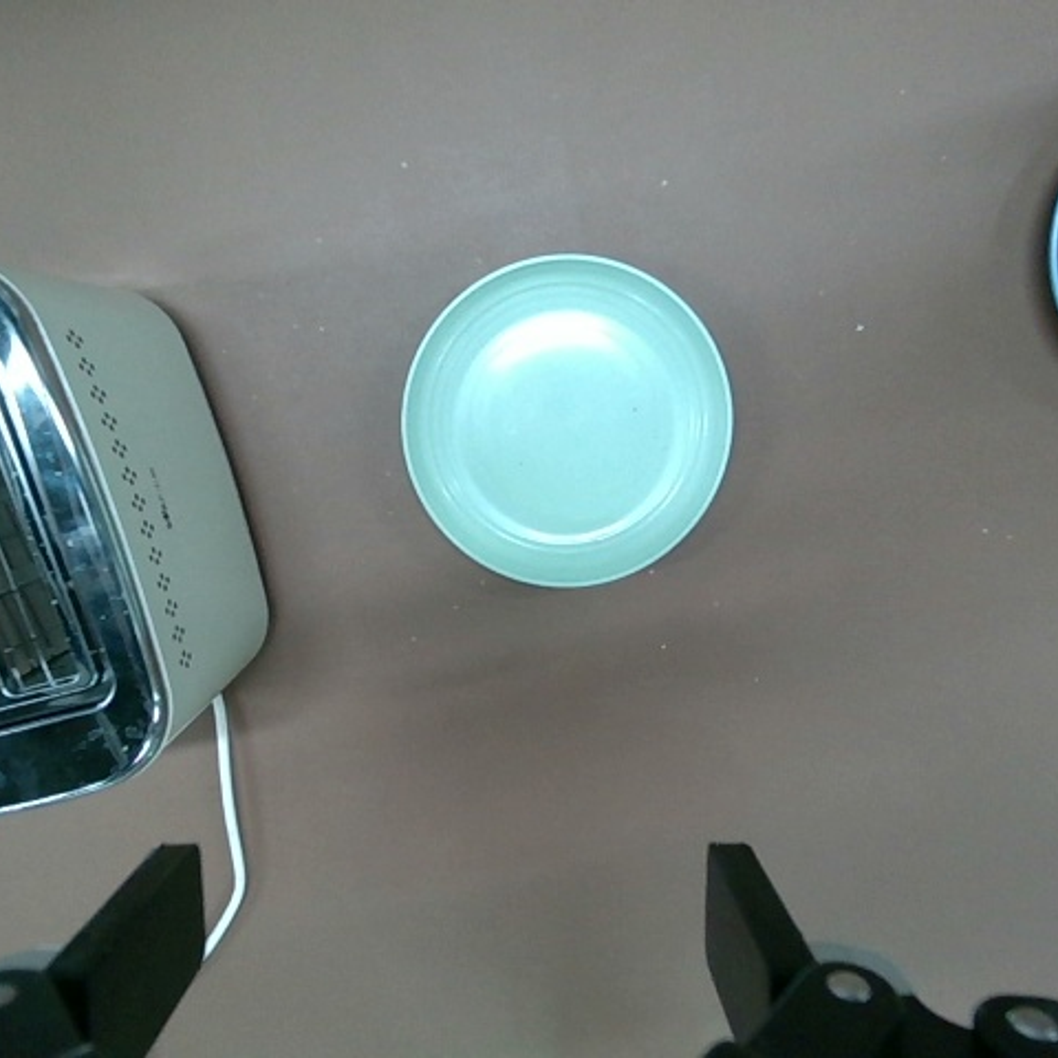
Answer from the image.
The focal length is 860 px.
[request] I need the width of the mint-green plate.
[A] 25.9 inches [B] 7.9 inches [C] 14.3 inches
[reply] [B]
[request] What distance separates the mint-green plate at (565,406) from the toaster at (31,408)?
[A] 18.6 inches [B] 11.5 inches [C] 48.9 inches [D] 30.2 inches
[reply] [B]
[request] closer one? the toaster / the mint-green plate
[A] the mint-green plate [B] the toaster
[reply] [B]
